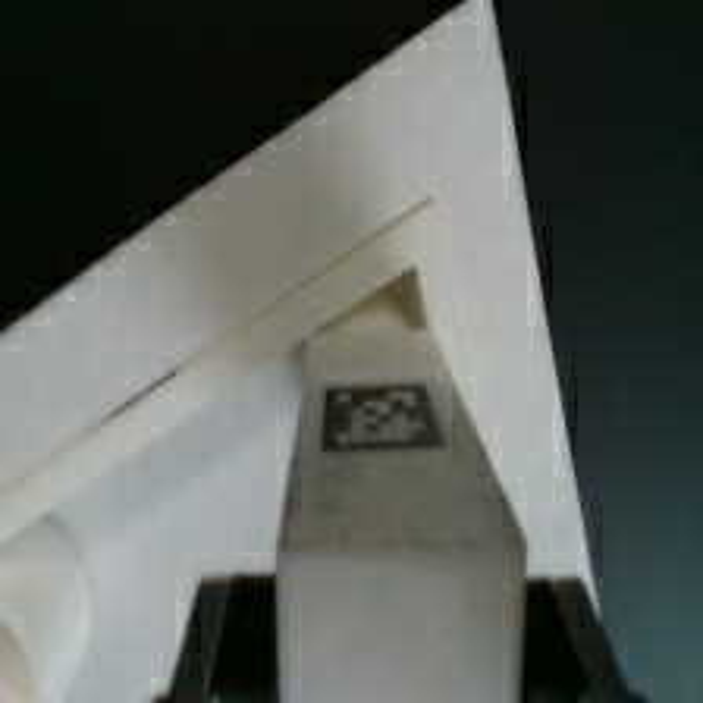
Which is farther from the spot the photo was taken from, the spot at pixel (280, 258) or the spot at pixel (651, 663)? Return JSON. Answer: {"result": "spot at pixel (651, 663)"}
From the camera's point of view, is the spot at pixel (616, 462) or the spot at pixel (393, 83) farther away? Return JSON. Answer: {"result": "spot at pixel (616, 462)"}
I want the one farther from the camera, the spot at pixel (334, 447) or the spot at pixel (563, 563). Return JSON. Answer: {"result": "spot at pixel (563, 563)"}
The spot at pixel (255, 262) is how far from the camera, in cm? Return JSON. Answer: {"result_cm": 12.0}
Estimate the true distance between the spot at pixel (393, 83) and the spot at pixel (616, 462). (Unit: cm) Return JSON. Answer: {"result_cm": 9.8}
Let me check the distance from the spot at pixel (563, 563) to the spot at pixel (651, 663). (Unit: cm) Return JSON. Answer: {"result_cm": 6.1}
